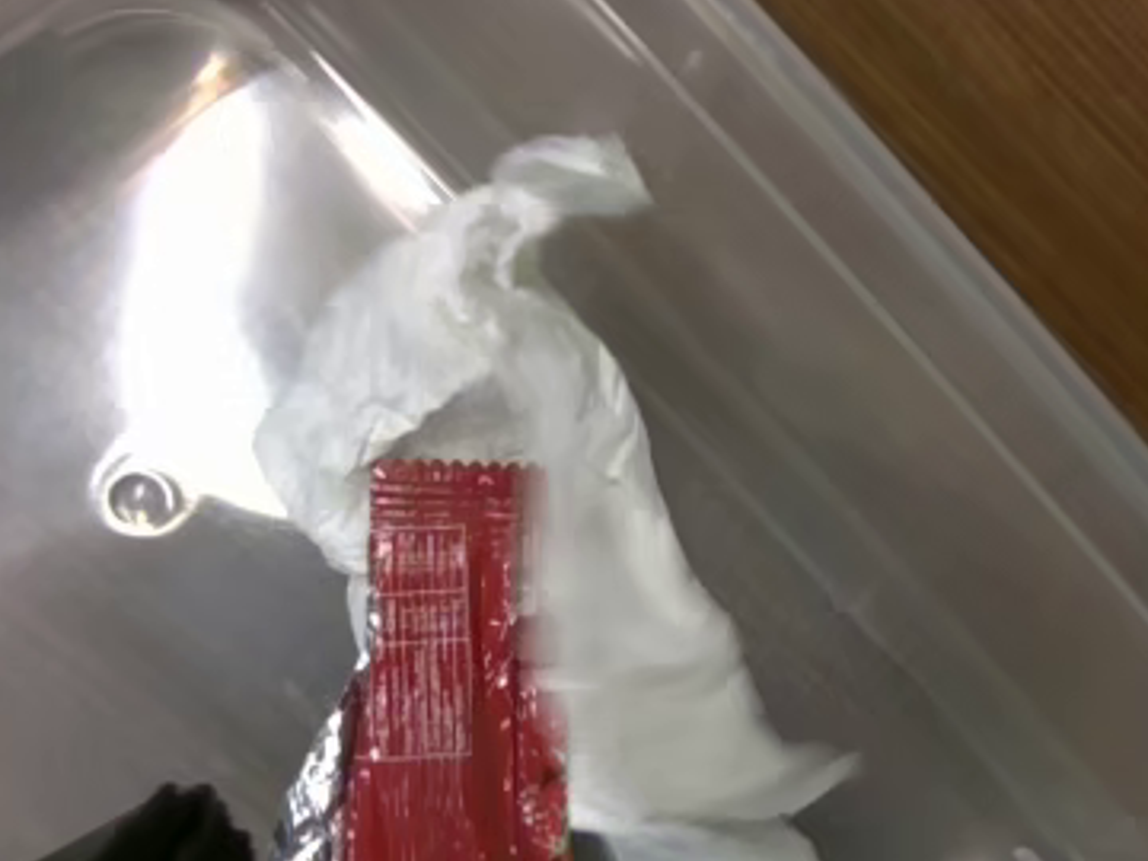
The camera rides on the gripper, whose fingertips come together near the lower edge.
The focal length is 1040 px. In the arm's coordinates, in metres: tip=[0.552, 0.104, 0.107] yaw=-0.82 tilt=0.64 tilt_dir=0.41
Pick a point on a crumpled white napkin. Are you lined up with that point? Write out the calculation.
Crumpled white napkin: pixel (556, 505)
Where the gripper would land if it went straight down: (606, 744)
Error right in the image ≈ -0.009 m
Error up in the image ≈ 0.039 m
Image right, in the arm's axes = (cos(yaw), sin(yaw)) = (cos(-0.82), sin(-0.82)) = (0.682, -0.731)
Image up, in the arm's axes = (-sin(yaw), cos(yaw)) = (0.731, 0.682)
Move = error right × image right + error up × image up = -0.009 × (0.682, -0.731) + 0.039 × (0.731, 0.682) = (0.022, 0.033) m
Goal = tip + move = (0.552, 0.104) + (0.022, 0.033) = (0.574, 0.137) m
Distance to move = √(0.022² + 0.033²) = 0.040 m
Lined up (within 0.02 m)? 0.040 ≥ 0.02, so no
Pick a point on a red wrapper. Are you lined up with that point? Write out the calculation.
Red wrapper: pixel (467, 760)
Where the gripper would land if it went straight down: (606, 744)
Error right in the image ≈ -0.022 m
Error up in the image ≈ -0.003 m
Image right, in the arm's axes = (cos(yaw), sin(yaw)) = (cos(-0.82), sin(-0.82)) = (0.682, -0.731)
Image up, in the arm's axes = (-sin(yaw), cos(yaw)) = (0.731, 0.682)
Move = error right × image right + error up × image up = -0.022 × (0.682, -0.731) + (-0.003) × (0.731, 0.682) = (-0.017, 0.014) m
Goal = tip + move = (0.552, 0.104) + (-0.017, 0.014) = (0.535, 0.118) m
Distance to move = √((-0.017)² + 0.014²) = 0.022 m
Lined up (within 0.02 m)? 0.022 ≥ 0.02, so no
